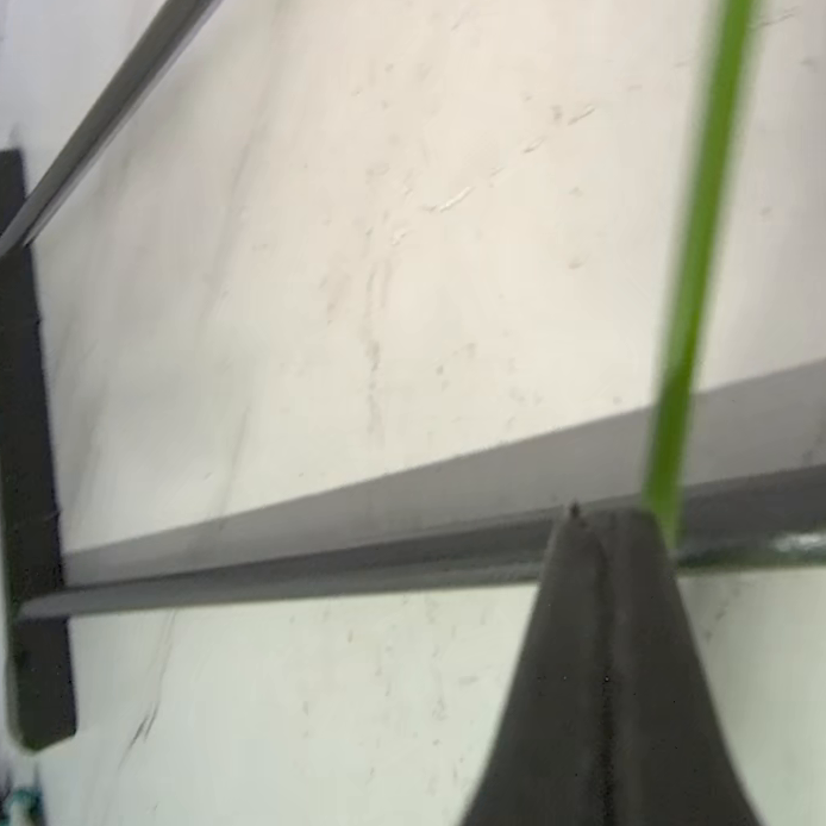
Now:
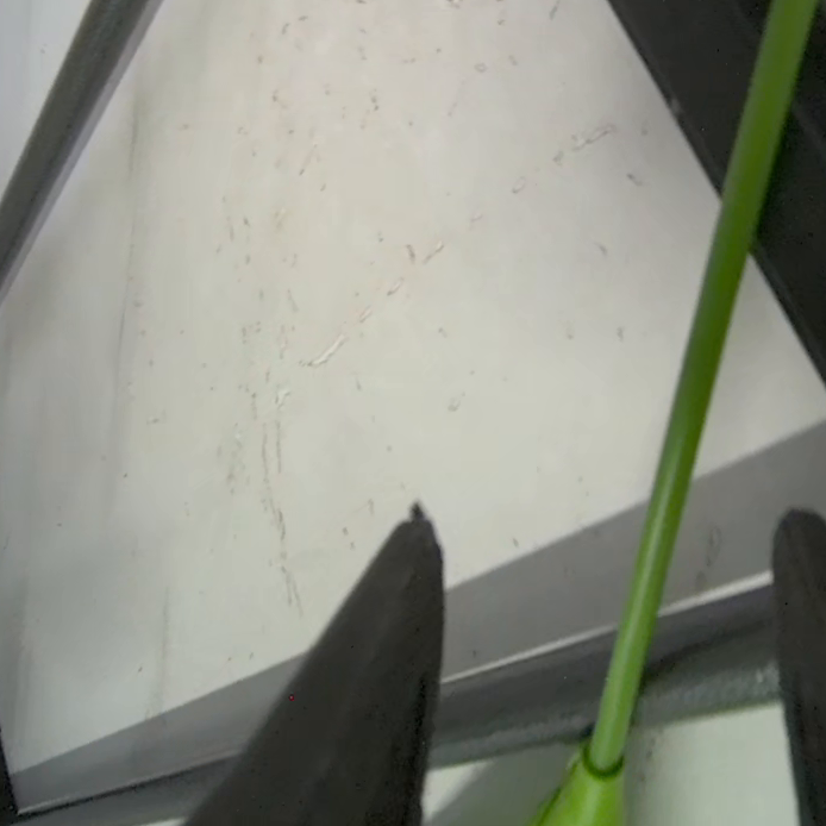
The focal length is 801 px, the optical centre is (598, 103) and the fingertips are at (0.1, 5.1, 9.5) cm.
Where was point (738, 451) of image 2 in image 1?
out of view
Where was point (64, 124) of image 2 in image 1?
out of view
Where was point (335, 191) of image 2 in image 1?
[487, 47]
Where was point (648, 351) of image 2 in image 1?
[790, 232]
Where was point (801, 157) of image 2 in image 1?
out of view
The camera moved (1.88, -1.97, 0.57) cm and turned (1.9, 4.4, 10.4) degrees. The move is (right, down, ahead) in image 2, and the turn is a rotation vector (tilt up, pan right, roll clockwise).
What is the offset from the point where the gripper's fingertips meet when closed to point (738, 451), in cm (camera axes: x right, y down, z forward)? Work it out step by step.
In image 1: out of view, so can't triangulate
Estimated depth ≈ 13.2 cm
Right of the camera ≈ 2.3 cm
Down from the camera ≈ 5.3 cm
From the fingertips = (right, down, depth) - fingertips = (2.3, 5.3, 13.2) - (0.1, 5.1, 9.5) = (2.2, 0.2, 3.7) cm
Between the fingers? no
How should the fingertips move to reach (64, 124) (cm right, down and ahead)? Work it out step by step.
In image 1: out of view, so can't triangulate
Estimated depth ≈ 25.3 cm
Right of the camera = (x - centre x) × depth / focal length = (64 - 598) × 25.3 / 801 = -16.9 cm
Down from the camera = (y - centre y) × depth / focal length = (124 - 103) × 25.3 / 801 = 0.7 cm
From the fingertips = (right, down, depth) - fingertips = (-16.9, 0.7, 25.3) - (0.1, 5.1, 9.5) = (-17.0, -4.4, 15.8) cm
Between the fingers? no
